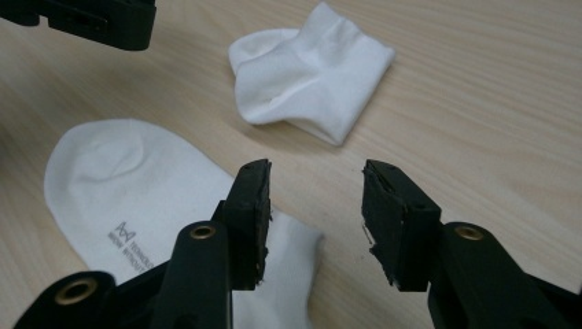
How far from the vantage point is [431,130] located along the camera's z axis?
17.4cm

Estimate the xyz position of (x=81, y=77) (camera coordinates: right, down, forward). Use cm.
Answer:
(-15.8, -6.6, 22.4)

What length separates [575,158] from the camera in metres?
0.158

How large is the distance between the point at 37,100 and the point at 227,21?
0.500ft

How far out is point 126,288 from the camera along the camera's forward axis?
0.199 ft

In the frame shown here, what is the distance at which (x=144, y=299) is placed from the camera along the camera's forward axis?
6.4cm

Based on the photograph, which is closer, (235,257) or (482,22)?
(235,257)

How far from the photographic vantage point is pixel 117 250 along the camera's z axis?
0.501 ft

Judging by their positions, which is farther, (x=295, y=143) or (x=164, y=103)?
(x=164, y=103)

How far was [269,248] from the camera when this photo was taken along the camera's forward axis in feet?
0.471

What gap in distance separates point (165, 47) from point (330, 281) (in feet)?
0.689

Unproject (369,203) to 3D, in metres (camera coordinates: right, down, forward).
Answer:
(0.022, 0.011, 0.084)

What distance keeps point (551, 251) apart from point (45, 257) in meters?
0.249

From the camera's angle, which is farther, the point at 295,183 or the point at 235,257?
the point at 295,183

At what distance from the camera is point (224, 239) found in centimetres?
6.8

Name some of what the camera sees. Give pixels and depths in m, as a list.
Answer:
- folded sock (309, 73): 0.182 m
- flat sock (144, 206): 0.162 m

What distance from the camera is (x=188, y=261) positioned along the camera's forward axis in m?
0.061

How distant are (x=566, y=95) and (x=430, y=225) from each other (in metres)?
0.183
